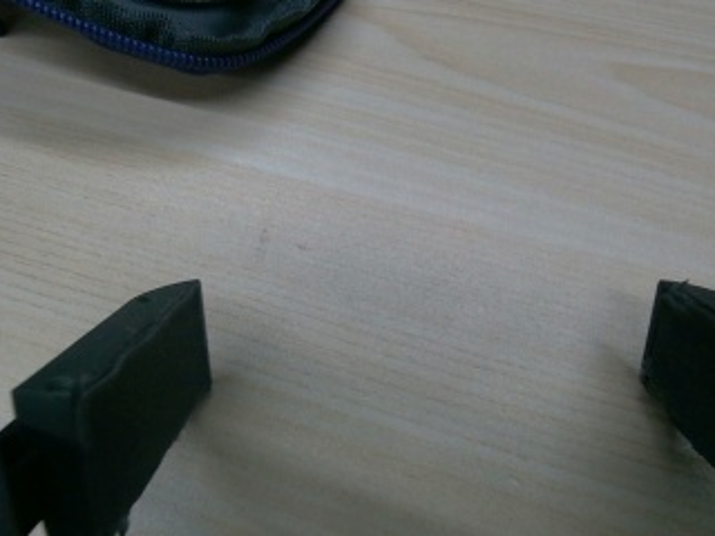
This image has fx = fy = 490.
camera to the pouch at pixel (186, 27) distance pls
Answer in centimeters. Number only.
12.4
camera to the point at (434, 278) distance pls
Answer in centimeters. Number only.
11.2
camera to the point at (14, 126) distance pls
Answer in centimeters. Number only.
14.1
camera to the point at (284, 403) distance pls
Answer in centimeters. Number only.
10.0
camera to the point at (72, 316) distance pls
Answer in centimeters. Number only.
11.2
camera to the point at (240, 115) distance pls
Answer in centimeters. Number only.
13.9
